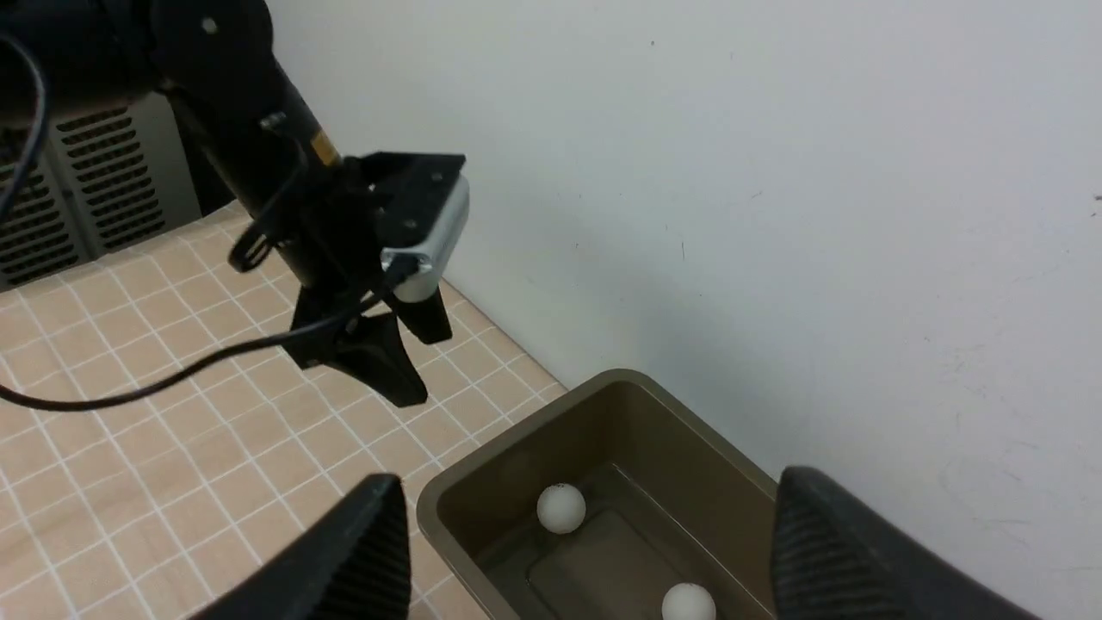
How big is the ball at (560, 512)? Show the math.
True size ~ 4.0 cm
Edges: (560, 484), (560, 534)
Size in the image = 534 - 484 = 50 px
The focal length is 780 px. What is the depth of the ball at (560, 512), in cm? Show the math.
Distance from the camera = focal length * true size / size in the image = 780 * 4.0 / 50 = 62.4 cm
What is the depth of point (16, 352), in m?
0.714
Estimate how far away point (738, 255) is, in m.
0.526
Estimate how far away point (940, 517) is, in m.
0.496
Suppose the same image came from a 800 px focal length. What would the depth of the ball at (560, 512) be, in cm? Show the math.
Distance from the camera = focal length * true size / size in the image = 800 * 4.0 / 50 = 64.0 cm
